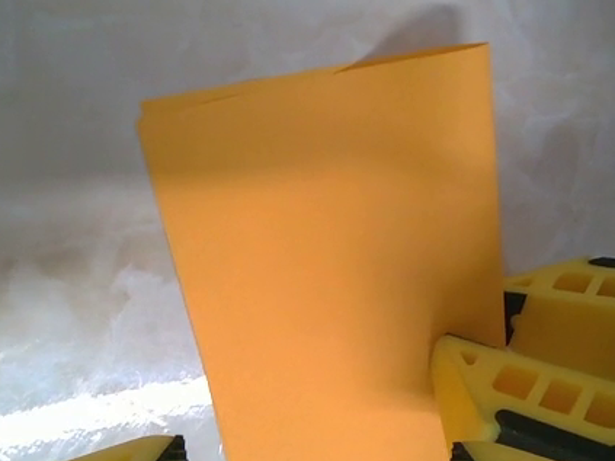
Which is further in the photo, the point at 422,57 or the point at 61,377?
the point at 422,57

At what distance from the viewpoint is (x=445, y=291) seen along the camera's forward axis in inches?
6.68

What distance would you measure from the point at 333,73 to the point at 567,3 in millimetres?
90

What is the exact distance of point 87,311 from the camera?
12.9 cm

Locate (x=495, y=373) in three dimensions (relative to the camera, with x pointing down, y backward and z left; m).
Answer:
(0.037, -0.147, -0.049)

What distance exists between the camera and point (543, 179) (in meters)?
0.193

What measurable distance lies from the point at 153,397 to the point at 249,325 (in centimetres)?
3.0

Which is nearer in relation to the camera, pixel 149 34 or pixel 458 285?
pixel 149 34

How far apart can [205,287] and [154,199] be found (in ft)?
0.083

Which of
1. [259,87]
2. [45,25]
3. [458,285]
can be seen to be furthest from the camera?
[458,285]

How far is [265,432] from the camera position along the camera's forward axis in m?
0.159

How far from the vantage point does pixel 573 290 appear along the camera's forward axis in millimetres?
178

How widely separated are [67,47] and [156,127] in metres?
0.023

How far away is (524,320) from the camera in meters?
0.175

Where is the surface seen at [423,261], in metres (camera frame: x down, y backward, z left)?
(0.009, -0.165, -0.034)

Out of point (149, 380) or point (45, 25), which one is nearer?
point (45, 25)

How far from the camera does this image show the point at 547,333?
17.3cm

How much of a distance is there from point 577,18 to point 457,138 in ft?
0.225

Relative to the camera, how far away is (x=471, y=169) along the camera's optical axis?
0.530 ft

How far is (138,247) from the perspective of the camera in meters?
0.132

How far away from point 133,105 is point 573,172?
0.497 ft

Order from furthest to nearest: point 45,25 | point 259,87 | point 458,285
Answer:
point 458,285 → point 259,87 → point 45,25

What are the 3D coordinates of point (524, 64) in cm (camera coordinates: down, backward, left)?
(-5.1, -17.8, -6.7)
